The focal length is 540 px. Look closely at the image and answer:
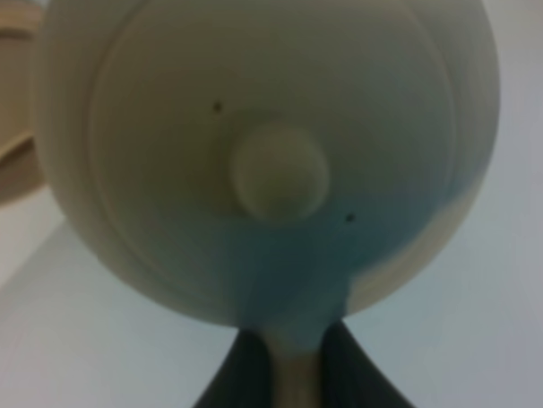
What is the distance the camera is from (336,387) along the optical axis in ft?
0.300

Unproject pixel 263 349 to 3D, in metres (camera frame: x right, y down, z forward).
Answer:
(-0.001, 0.027, 0.102)

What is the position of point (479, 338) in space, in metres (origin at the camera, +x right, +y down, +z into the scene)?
(0.114, 0.074, 0.298)

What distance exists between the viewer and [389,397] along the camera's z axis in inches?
3.35

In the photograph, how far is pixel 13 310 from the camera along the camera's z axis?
0.429 metres

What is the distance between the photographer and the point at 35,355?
1.370 ft

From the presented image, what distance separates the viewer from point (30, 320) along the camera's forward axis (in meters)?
0.423

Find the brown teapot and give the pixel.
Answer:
(270, 126)

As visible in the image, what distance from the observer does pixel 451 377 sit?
0.308 m

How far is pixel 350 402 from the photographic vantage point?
8.5cm

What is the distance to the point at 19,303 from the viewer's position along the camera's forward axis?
42.7 centimetres
